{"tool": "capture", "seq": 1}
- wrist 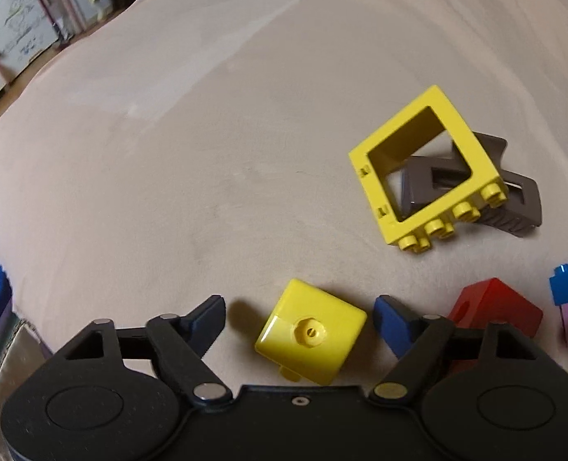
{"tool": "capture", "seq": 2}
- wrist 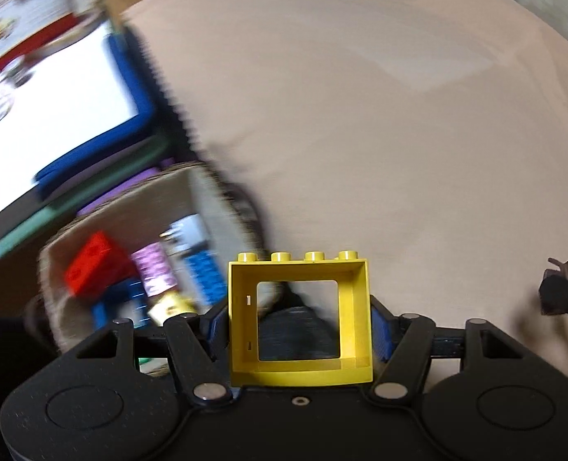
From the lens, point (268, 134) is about 11.4 inches away.
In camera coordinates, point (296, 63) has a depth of 13.3 inches.
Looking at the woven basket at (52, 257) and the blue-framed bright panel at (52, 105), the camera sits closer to the woven basket.
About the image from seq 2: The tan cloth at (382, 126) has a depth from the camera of 11.4 inches.
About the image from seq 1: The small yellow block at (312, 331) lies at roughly 5.1 inches from the camera.
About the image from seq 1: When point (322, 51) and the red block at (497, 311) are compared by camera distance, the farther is point (322, 51).
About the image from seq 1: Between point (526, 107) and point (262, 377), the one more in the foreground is point (262, 377).
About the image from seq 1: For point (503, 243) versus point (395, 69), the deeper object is point (395, 69).
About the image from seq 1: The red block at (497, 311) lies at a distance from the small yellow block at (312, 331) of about 3.3 inches.
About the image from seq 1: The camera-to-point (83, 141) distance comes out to 10.4 inches.
